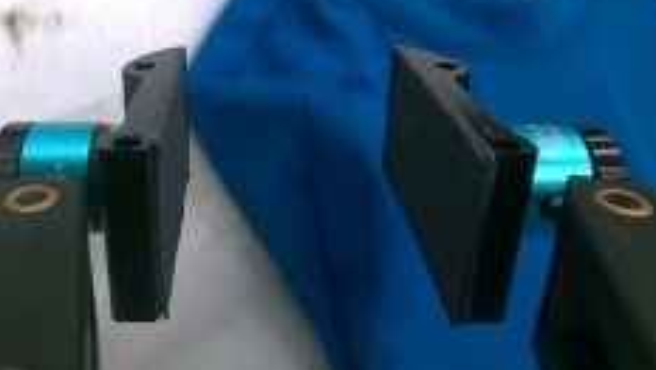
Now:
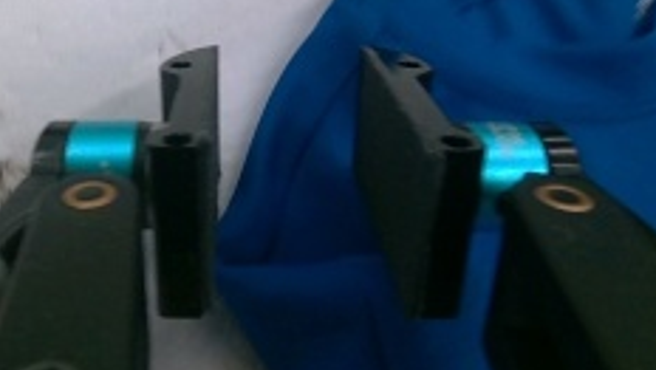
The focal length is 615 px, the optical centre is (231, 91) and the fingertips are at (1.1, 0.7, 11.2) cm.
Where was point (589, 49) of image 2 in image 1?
[479, 4]
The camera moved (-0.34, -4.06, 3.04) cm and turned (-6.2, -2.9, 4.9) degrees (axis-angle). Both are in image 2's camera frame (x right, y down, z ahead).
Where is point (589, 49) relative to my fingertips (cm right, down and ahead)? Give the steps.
Match in image 1: (479, 4)
Lens distortion: small
Without the rotation = (479, 4) rotated by (6.2, 2.9, -4.9) degrees = (511, -91)
Disparity in y = -91 - 49 = -140 px
Pixels from centre = -91 - 91 = -182 px
Depth = (focal length * move down - pixels from centre * move ahead) / disparity = (615 * (-4.06) - (-182) * 3.04) / (-140) = (-2496.9 - (-553.28)) / (-140) = -1943.62 / (-140) = 13.9 cm
Right of the camera = (x - centre x) * depth / focal length = (589 - 231) * 13.9 / 615 = 8.1 cm
Down from the camera = (y - centre y) * depth / focal length = (49 - 91) * 13.9 / 615 = -0.9 cm
From the fingertips = (right, down, depth) - fingertips = (8.1, -0.9, 13.9) - (1.1, 0.7, 11.2) = (7.0, -1.6, 2.7) cm
Between the fingers? no
